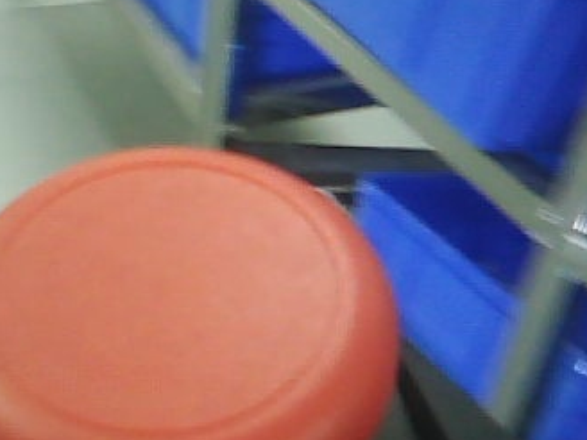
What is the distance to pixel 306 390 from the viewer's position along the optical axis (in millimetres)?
73

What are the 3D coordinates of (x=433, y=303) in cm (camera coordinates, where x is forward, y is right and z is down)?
(118.8, 18.0, 10.7)

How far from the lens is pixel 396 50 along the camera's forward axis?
92.0 cm

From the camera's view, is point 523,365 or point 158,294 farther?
point 523,365

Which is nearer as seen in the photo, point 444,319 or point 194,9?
point 444,319

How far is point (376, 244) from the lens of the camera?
1.264 meters

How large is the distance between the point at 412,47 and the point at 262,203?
83.4 centimetres

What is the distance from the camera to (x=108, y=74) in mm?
2244

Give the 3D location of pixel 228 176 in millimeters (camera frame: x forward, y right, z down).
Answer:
(88, -7, -4)

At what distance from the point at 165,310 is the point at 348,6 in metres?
0.944

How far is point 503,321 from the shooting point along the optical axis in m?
1.082

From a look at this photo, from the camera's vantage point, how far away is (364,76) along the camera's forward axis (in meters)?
0.969

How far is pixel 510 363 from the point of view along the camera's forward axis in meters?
0.885

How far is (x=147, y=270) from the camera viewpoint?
0.258ft

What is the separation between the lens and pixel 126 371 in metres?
0.072

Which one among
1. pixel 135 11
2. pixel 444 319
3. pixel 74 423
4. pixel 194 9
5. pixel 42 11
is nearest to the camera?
pixel 74 423

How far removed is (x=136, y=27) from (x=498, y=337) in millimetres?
924

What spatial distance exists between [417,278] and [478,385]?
0.156m

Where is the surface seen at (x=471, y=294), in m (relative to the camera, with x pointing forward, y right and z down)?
(1.125, 0.215, 0.090)

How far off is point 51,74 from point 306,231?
7.377ft

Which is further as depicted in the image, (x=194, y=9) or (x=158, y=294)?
(x=194, y=9)

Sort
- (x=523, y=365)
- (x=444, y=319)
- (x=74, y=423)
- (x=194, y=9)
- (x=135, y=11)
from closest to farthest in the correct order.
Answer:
(x=74, y=423) < (x=523, y=365) < (x=444, y=319) < (x=194, y=9) < (x=135, y=11)
